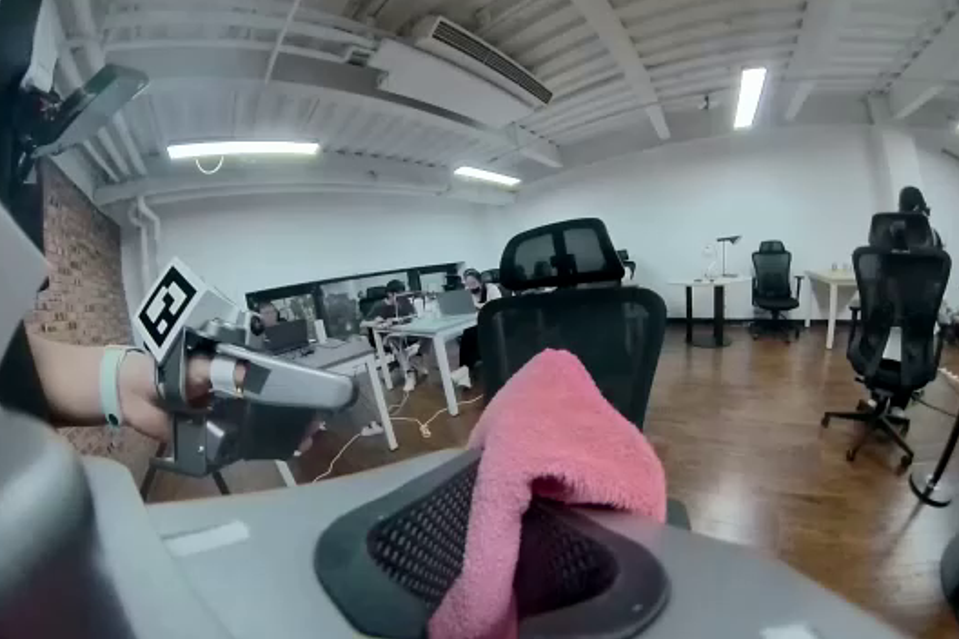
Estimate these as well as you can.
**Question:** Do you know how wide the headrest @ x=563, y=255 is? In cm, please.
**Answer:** Probably around 16.8 cm.

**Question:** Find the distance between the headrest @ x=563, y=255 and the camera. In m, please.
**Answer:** Somewhere near 0.694 m.

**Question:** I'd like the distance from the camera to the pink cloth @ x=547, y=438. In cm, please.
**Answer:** I'd say 9.2 cm.

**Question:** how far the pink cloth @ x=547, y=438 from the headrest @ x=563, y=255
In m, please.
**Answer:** ~0.656 m

